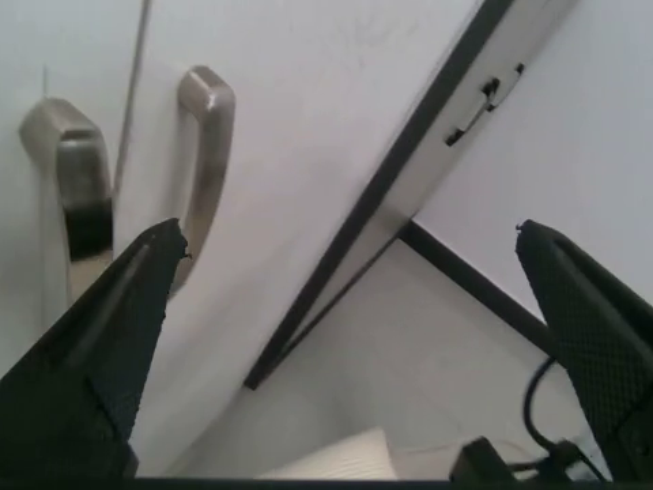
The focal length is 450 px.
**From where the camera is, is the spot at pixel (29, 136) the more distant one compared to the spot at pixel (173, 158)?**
nope

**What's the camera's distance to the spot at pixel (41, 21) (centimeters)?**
11.6 centimeters

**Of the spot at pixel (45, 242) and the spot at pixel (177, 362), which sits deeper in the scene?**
the spot at pixel (177, 362)

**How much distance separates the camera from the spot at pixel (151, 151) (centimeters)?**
17.8 centimeters

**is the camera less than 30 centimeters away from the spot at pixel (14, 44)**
yep

